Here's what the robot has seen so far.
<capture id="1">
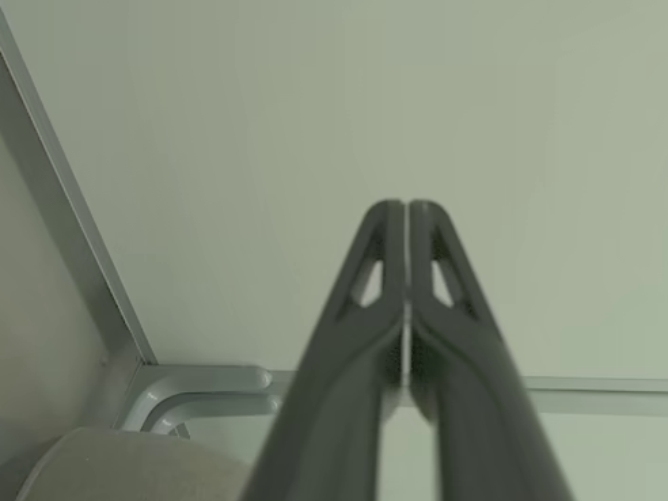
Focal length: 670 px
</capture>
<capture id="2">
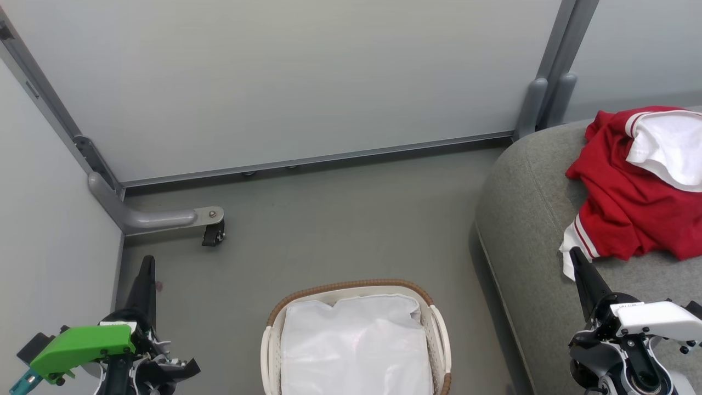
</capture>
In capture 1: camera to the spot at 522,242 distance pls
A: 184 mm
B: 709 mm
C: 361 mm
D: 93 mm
B
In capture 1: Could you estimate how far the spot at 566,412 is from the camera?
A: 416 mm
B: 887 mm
B
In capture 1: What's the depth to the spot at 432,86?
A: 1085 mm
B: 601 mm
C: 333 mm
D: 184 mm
B
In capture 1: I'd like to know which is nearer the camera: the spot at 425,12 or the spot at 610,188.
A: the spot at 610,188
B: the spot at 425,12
B
